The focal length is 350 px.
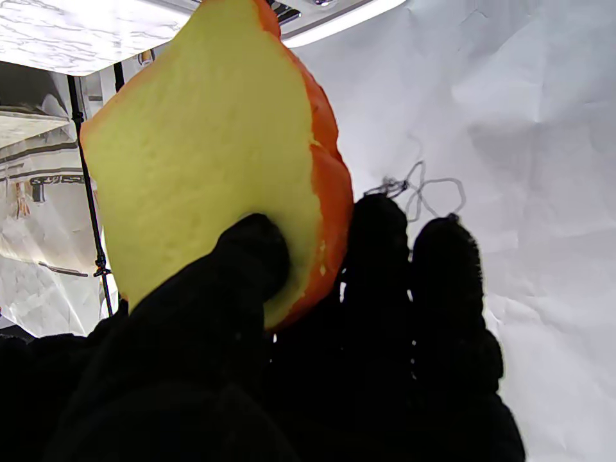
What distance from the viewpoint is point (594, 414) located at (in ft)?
1.717

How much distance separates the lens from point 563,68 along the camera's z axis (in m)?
0.617

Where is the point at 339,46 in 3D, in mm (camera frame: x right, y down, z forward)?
(65, -381, 743)

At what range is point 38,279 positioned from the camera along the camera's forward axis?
6.026 feet

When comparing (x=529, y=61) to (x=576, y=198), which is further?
(x=529, y=61)

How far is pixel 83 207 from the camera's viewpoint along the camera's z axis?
58.32 inches

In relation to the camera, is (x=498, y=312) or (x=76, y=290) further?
(x=76, y=290)

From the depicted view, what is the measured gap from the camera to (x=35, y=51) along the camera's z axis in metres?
0.668

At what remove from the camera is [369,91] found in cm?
74.9

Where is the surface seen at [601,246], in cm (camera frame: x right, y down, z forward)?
(45.0, 2.5, 54.9)

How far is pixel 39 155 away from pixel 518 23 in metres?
2.043

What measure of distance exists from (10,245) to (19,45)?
78.06 inches

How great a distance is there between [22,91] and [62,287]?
0.903m

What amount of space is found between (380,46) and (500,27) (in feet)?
0.709

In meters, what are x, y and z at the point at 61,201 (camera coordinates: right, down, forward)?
(-1.152, -0.136, 1.598)

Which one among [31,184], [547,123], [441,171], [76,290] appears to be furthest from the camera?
[31,184]

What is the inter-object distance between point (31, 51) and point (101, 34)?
0.180 meters

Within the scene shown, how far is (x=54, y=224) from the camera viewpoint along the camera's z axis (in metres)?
1.653

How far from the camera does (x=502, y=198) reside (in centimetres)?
65.7

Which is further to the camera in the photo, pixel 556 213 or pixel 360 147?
pixel 360 147

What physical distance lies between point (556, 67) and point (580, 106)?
0.269 ft

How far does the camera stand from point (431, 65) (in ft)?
2.391

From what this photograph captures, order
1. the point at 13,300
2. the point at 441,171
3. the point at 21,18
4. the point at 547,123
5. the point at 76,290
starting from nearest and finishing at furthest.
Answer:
the point at 21,18 → the point at 547,123 → the point at 441,171 → the point at 76,290 → the point at 13,300
